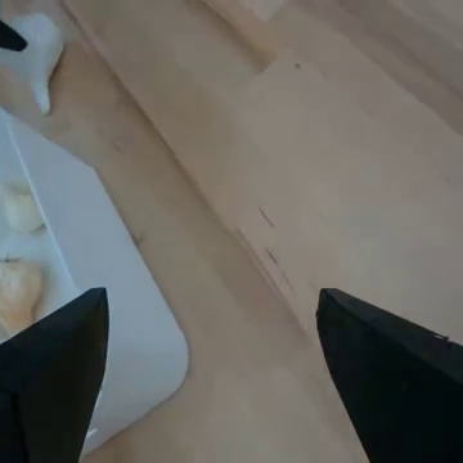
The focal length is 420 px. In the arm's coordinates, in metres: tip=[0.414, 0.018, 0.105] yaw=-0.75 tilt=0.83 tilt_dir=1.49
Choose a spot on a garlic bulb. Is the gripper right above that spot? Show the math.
Garlic bulb: at (13, 277)
Where the gripper would land: (333, 323)
Offset right in the image ≈ -0.188 m
Offset up in the image ≈ 0.031 m
Image right, in the arm's axes = (cos(yaw), sin(yaw)) = (cos(-0.75), sin(-0.75)) = (0.732, -0.682)
Image up, in the arm's axes = (-sin(yaw), cos(yaw)) = (0.682, 0.732)
Move = offset right · image right + offset up · image up = -0.188 · (0.732, -0.682) + 0.031 · (0.682, 0.732) = (-0.116, 0.151) m
New position = tip + move = (0.414, 0.018) + (-0.116, 0.151) = (0.298, 0.169) m
Length of the move = √((-0.116)² + 0.151²) = 0.190 m
Lined up (within 0.02 m)? 0.190 ≥ 0.02, so no
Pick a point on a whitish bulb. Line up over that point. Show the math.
Whitish bulb: at (34, 62)
Where the gripper would land: (333, 323)
Offset right in the image ≈ -0.212 m
Offset up in the image ≈ 0.213 m
Image right, in the arm's axes = (cos(yaw), sin(yaw)) = (cos(-0.75), sin(-0.75)) = (0.732, -0.682)
Image up, in the arm's axes = (-sin(yaw), cos(yaw)) = (0.682, 0.732)
Move = offset right · image right + offset up · image up = -0.212 · (0.732, -0.682) + 0.213 · (0.682, 0.732) = (-0.010, 0.300) m
New position = tip + move = (0.414, 0.018) + (-0.010, 0.300) = (0.404, 0.318) m
Length of the move = √((-0.010)² + 0.300²) = 0.300 m
Lined up to begin with (within 0.02 m)? 0.300 ≥ 0.02, so no
